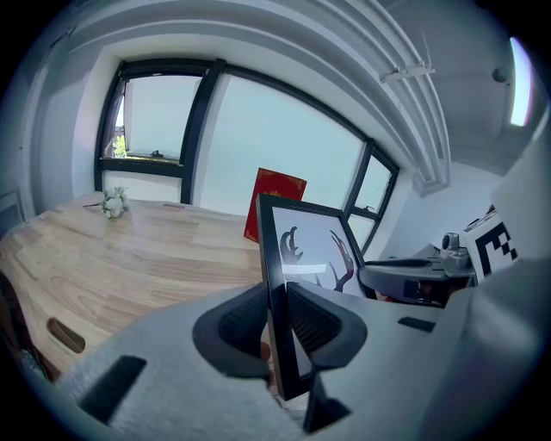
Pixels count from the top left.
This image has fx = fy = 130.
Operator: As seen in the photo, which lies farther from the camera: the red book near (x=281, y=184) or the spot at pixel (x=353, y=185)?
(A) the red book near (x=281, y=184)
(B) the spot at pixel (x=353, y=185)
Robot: B
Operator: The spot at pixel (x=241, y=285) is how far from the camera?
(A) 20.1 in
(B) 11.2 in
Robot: B
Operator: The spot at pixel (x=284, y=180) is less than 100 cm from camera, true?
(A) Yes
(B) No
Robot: A
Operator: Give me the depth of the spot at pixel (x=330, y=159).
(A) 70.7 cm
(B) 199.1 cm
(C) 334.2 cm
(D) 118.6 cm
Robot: D
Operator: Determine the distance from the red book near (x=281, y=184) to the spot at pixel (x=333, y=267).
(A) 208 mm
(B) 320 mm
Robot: B
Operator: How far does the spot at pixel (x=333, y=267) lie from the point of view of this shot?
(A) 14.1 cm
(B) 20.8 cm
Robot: A
